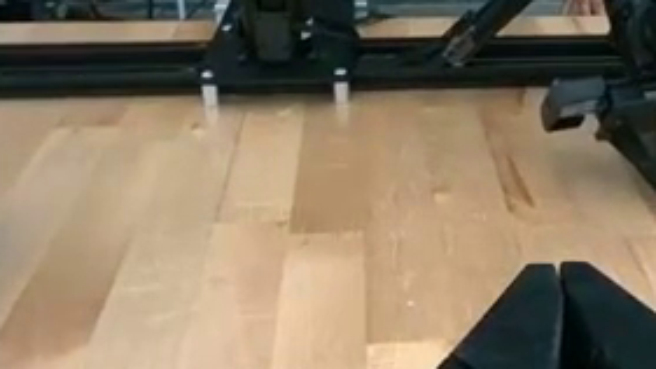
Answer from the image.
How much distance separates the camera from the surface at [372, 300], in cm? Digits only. 42.0
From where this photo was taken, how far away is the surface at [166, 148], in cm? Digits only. 57.7
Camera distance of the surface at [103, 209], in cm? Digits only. 51.4
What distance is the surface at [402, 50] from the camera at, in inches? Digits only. 26.2
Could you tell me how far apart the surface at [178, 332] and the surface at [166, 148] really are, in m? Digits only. 0.200
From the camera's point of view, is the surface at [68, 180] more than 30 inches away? no
